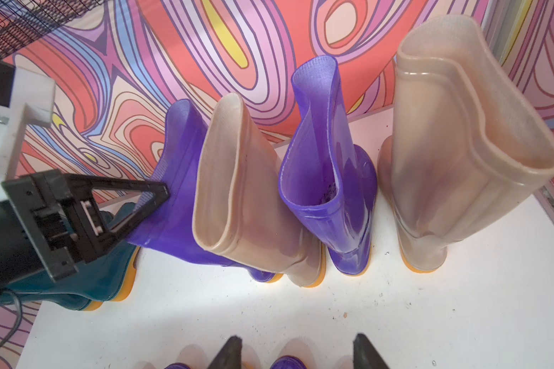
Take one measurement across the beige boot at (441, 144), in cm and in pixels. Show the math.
True size ≈ 13.7 cm
Endpoints: (396, 77), (494, 221)
Apparent size = √((494 - 396)² + (221 - 77)²) = 174 px
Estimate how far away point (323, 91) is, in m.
0.22
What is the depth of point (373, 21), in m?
0.43
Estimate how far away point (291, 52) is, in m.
0.46
